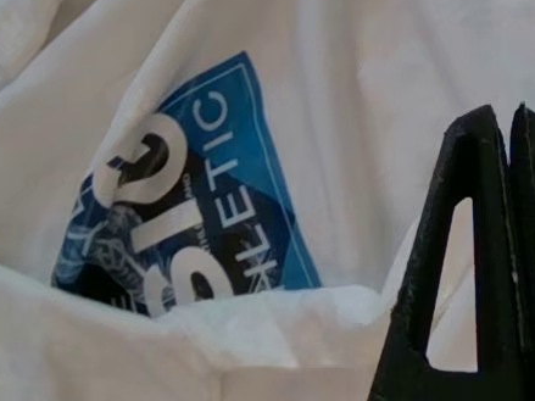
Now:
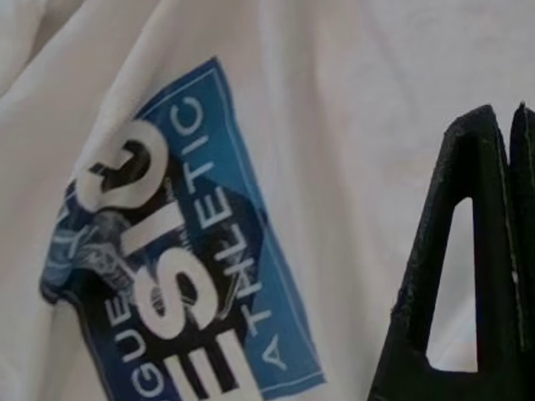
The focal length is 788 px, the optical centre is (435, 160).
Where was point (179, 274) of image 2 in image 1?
[194, 274]
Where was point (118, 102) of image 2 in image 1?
[142, 94]
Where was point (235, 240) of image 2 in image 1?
[258, 241]
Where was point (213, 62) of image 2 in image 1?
[242, 57]
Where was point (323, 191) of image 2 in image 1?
[359, 194]
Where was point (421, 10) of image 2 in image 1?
[475, 13]
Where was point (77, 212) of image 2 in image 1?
[92, 207]
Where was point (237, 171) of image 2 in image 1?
[263, 169]
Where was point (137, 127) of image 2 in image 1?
[157, 120]
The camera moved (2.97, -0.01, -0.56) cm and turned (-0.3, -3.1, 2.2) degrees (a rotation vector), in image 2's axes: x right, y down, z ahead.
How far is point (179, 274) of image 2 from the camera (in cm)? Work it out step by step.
Match in image 1: (194, 274)
Lens distortion: small
Without the rotation = (194, 274) rotated by (0.3, 3.1, -2.2) degrees = (244, 276)
Disparity in x = 244 - 179 = 65 px
Pixels from centre = 244 - 435 = -191 px
Depth = (focal length × move right - pixels from centre × move ahead) / disparity = (788 × 2.97 - (-191) × (-0.56)) / 65 = (2340.36 - 106.96) / 65 = 2233.4 / 65 = 34.4 cm
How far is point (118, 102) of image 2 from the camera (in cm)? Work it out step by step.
Match in image 1: (142, 94)
Lens distortion: small
Without the rotation = (142, 94) rotated by (0.3, 3.1, -2.2) degrees = (187, 101)
Disparity in x = 187 - 118 = 69 px
Pixels from centre = 187 - 435 = -248 px
Depth = (focal length × move right - pixels from centre × move ahead) / disparity = (788 × 2.97 - (-248) × (-0.56)) / 69 = (2340.36 - 138.88) / 69 = 2201.48 / 69 = 31.9 cm
